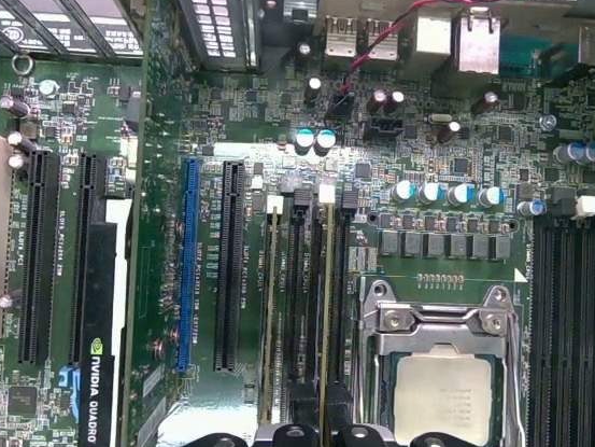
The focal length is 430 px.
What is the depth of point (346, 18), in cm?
17.8
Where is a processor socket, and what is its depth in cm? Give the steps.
Position in the image: (444, 390)
Edges: (353, 363), (519, 372)
Size in pixels = √((519 - 353)² + (372 - 363)²) = 166 px
Physical size ≈ 7.6 cm
Depth = focal length · physical size / size in pixels = 430 · 7.6 / 166 = 19.7 cm
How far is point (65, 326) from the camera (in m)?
0.184
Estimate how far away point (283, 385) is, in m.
0.184
